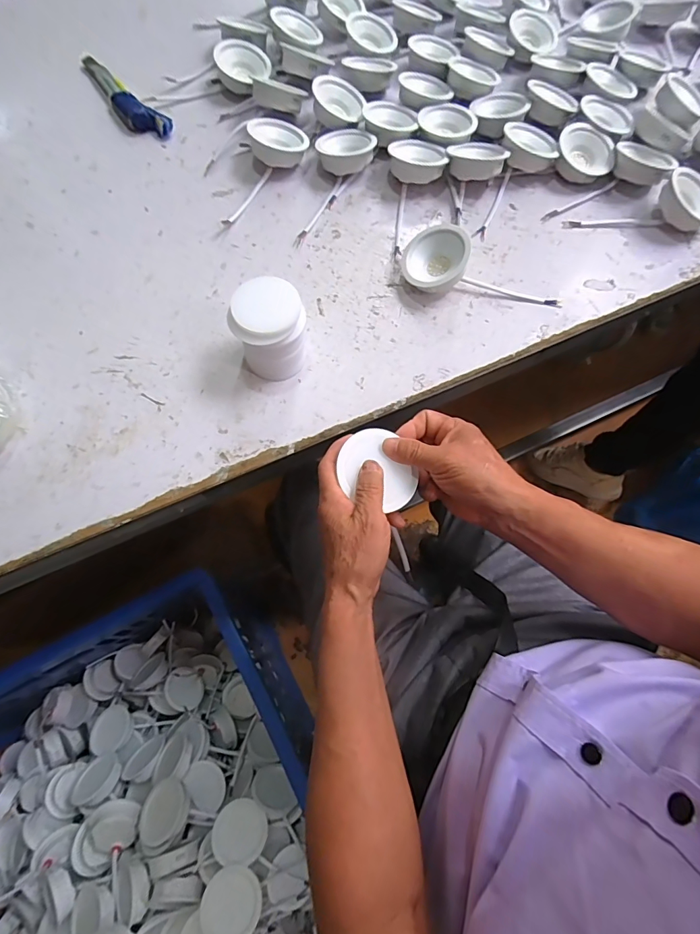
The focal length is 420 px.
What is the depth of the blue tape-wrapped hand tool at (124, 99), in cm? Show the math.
Edge pixels: (81, 65), (170, 136)
Actual span parallel to the image plane ≈ 14.8 cm
Span in the image = √((170 − 81)² + (136 − 65)²) = 114 px
Distance = focal length × actual span / span in the image = 420 × 14.8 / 114 = 54.5 cm
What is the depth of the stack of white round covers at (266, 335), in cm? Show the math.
Edge pixels: (266, 276), (266, 380)
Actual span parallel to the image plane ≈ 9.8 cm
Span in the image = 380 − 276 = 104 px
Distance = focal length × actual span / span in the image = 420 × 9.8 / 104 = 39.6 cm
